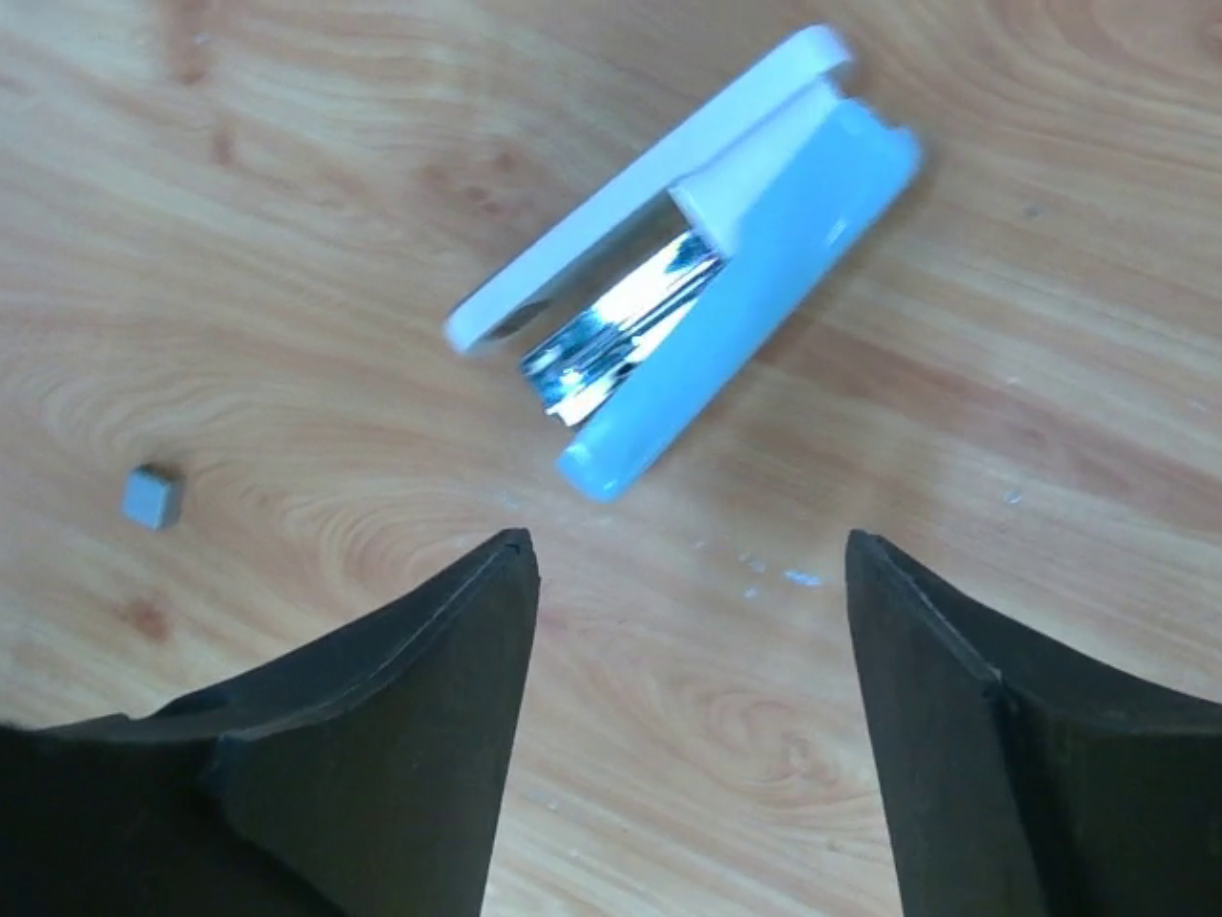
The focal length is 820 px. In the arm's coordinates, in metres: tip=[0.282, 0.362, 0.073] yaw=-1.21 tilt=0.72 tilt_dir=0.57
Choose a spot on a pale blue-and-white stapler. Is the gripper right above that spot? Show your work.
Pale blue-and-white stapler: at (779, 170)
Where the gripper would land: (718, 486)
Offset right in the picture ≈ 0.018 m
Offset up in the picture ≈ 0.071 m
Picture right, in the arm's axes = (cos(yaw), sin(yaw)) = (cos(-1.21), sin(-1.21)) = (0.353, -0.936)
Picture up, in the arm's axes = (-sin(yaw), cos(yaw)) = (0.936, 0.353)
Move = offset right * picture right + offset up * picture up = 0.018 * (0.353, -0.936) + 0.071 * (0.936, 0.353) = (0.073, 0.008) m
New position = tip + move = (0.282, 0.362) + (0.073, 0.008) = (0.355, 0.370) m
Length of the move = sqrt(0.073^2 + 0.008^2) = 0.073 m
Lined up (within 0.02 m)? 0.073 >= 0.02, so no
